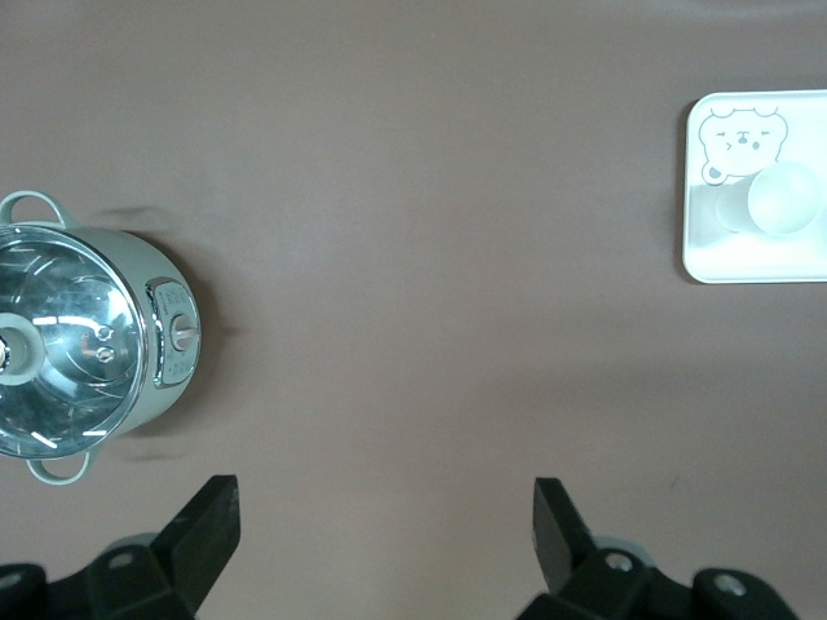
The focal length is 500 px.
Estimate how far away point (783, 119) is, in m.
0.580
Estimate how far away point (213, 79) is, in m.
0.605
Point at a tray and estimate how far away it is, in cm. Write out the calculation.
Location: (750, 266)
Edge pixels: (753, 92), (753, 283)
Apparent size = 283 - 92 = 191 px
Actual size ~ 22.2 cm
Depth = focal length * actual size / apparent size = 500 * 22.2 / 191 = 58.1 cm
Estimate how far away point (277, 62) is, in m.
0.601
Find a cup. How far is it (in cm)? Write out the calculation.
Location: (783, 200)
Edge pixels: (758, 174), (784, 234)
Apparent size = sqrt((784 - 758)**2 + (234 - 174)**2) = 65 px
Actual size ~ 7.0 cm
Depth = focal length * actual size / apparent size = 500 * 7.0 / 65 = 53.8 cm
